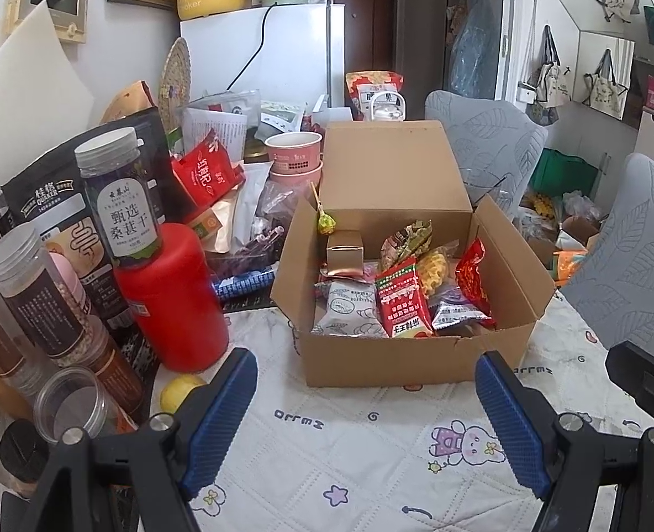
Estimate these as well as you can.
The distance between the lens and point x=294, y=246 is 37.1 centimeters.
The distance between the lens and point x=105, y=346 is 27.4 centimeters.
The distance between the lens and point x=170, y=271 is 29.5 centimeters.
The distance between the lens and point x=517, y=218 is 168.1 centimeters.
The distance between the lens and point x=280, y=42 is 85.0 centimeters.
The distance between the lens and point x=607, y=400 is 27.0 centimeters.
